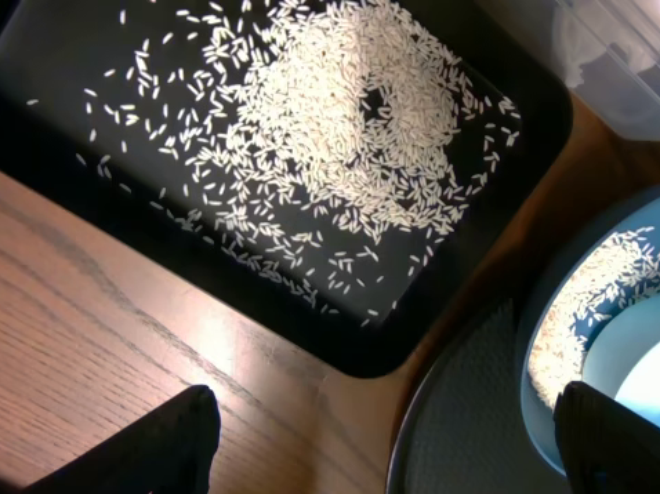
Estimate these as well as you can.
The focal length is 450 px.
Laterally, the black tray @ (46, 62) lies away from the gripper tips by 0.18 m left.
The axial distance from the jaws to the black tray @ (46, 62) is 0.18 m.
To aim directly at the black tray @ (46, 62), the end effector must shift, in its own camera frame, up.
